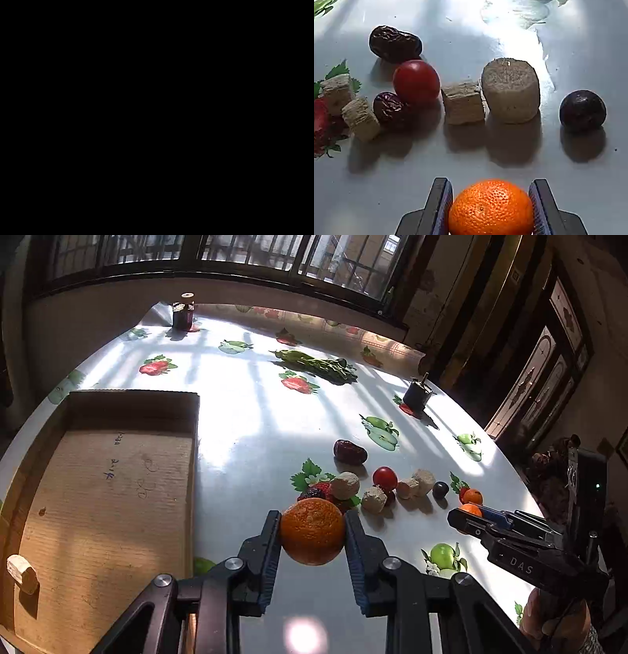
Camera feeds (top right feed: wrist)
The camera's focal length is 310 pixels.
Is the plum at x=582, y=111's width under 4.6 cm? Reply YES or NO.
YES.
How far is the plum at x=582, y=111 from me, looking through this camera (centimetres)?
16.1 cm, roughly.
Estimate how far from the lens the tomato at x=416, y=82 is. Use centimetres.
It's roughly 18.4 cm from the lens.
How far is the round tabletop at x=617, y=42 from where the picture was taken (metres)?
0.219 m, roughly.
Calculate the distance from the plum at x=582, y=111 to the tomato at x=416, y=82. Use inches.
It's about 3.9 in.
